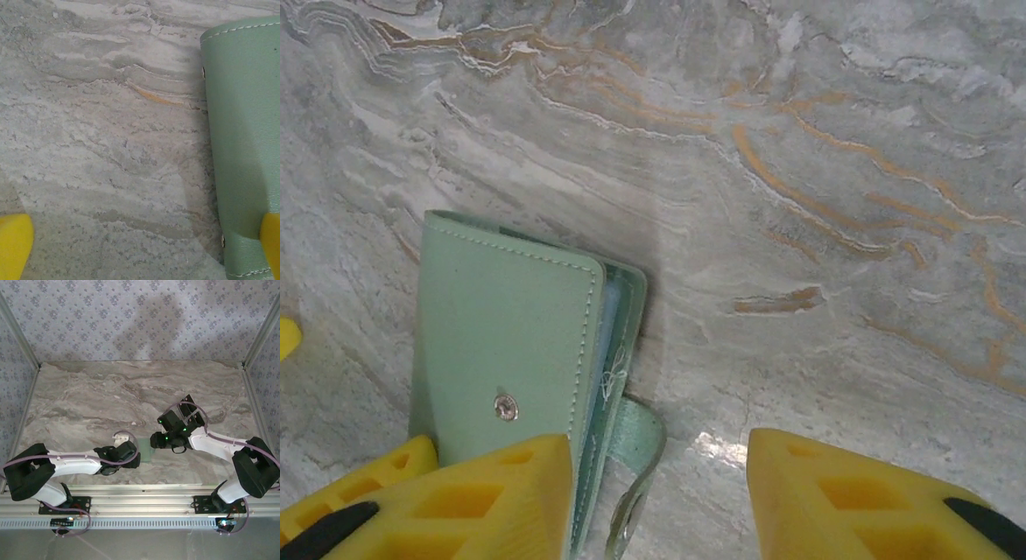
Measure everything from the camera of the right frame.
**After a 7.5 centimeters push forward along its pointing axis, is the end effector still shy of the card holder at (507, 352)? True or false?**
false

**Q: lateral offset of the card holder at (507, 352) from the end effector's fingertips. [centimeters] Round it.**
4 centimeters to the left

